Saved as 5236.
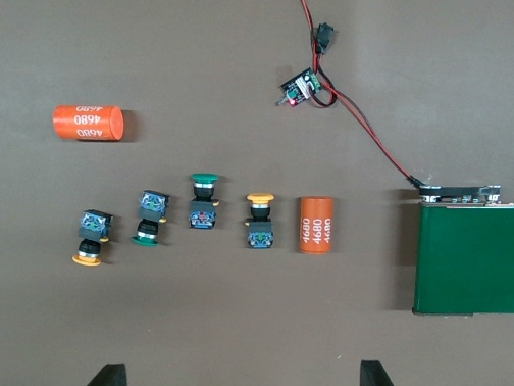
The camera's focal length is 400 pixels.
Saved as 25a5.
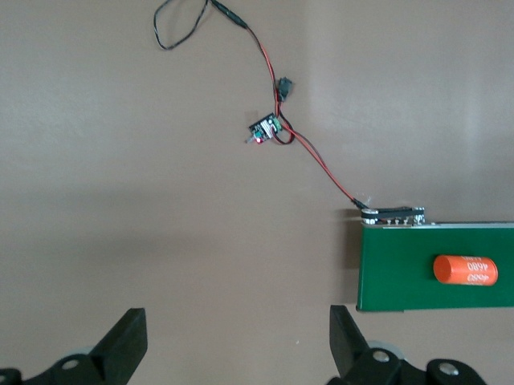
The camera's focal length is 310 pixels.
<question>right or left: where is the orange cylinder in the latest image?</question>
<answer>right</answer>
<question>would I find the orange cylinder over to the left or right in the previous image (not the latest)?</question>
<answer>left</answer>
